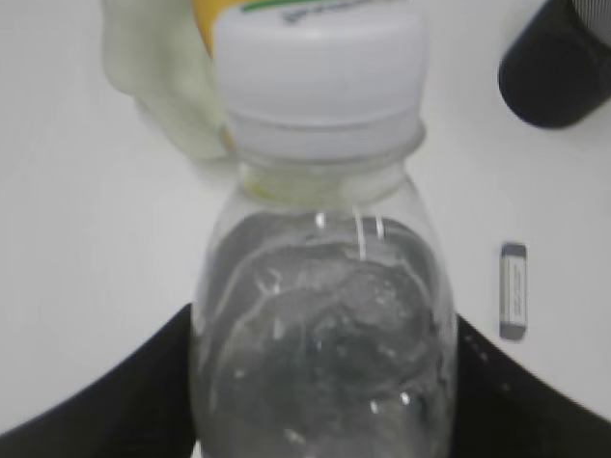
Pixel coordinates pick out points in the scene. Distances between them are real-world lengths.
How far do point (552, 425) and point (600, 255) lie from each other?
1.073 feet

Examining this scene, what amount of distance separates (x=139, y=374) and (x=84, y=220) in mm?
282

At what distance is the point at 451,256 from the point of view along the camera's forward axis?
1.119 ft

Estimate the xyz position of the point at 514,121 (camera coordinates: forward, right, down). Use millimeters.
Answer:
(358, 158, -81)

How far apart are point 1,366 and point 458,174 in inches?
13.44

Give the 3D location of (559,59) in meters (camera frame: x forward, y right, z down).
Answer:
(0.300, 0.161, -0.108)

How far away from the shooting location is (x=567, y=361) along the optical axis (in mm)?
332

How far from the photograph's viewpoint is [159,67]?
1.106 feet

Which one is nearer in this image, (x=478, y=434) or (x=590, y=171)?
(x=478, y=434)

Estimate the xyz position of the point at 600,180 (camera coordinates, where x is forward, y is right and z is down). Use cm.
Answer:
(35.4, 21.9, -3.6)

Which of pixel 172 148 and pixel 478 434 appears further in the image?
pixel 172 148

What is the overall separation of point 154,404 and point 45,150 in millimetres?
318

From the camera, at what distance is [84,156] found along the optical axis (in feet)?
1.124

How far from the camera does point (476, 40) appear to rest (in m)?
0.366

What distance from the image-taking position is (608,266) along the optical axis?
0.344 m

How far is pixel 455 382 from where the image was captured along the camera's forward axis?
0.098 meters

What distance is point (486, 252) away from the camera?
342mm

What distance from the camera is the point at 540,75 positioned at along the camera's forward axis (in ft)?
1.065

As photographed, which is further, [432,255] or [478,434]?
[432,255]

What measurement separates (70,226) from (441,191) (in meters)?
0.265

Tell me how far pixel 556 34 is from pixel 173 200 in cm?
27.0

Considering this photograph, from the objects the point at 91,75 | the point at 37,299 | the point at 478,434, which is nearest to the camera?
the point at 478,434

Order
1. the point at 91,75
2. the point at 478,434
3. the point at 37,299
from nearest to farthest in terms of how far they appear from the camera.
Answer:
the point at 478,434, the point at 37,299, the point at 91,75
